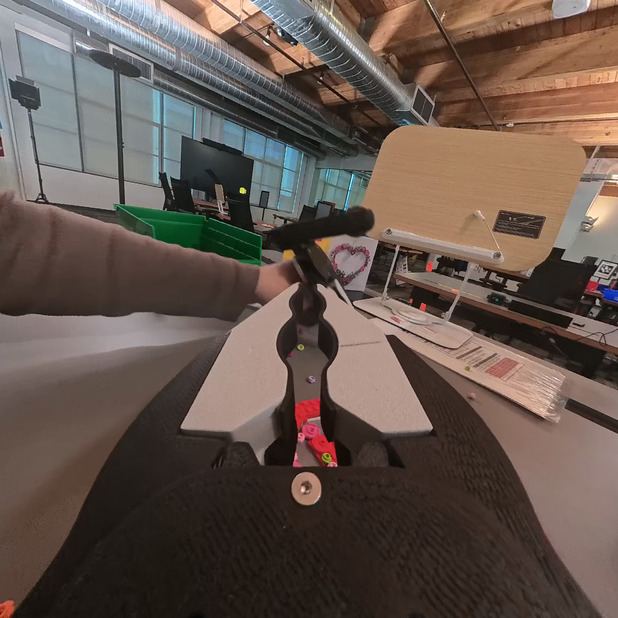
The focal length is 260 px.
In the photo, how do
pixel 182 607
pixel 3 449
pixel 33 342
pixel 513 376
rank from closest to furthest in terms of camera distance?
pixel 182 607 < pixel 3 449 < pixel 33 342 < pixel 513 376

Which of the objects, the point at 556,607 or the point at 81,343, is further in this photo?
the point at 81,343

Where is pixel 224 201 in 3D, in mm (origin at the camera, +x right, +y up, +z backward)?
(-1356, 1718, -4163)

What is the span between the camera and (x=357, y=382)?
0.253ft

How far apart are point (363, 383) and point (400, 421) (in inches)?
0.56

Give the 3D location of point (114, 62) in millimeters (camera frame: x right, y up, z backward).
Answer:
(-1815, 2301, -2418)

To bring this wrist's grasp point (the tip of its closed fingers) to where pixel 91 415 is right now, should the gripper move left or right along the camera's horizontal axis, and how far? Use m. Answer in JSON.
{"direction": "left", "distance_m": 0.163}

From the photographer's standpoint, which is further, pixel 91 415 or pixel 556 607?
pixel 91 415

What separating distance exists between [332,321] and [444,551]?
71 mm

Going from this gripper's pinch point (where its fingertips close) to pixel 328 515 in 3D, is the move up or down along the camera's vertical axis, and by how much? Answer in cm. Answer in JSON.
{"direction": "down", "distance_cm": 5.1}

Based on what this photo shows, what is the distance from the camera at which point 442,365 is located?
38.9cm

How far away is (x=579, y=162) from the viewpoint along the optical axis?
1.407ft

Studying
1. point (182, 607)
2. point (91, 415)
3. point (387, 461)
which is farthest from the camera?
point (91, 415)

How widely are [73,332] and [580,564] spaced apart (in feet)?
1.532

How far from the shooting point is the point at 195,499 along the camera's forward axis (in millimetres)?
49

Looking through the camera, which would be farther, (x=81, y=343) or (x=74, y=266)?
(x=81, y=343)

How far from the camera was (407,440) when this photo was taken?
0.063 meters

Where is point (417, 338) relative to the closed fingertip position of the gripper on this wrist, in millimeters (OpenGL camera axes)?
(196, -67, -316)

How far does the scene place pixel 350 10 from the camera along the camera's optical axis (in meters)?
3.302

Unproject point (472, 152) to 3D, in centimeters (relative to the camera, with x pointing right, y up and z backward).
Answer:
(30.4, 29.2, -48.4)

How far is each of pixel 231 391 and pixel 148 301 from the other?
0.244 metres

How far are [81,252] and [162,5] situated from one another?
5.209 metres

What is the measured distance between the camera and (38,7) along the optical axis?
389.6cm

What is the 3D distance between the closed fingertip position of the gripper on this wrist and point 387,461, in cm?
10.8

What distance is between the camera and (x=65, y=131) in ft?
16.268

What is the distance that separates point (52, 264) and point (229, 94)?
635.1cm

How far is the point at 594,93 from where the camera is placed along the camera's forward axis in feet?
12.212
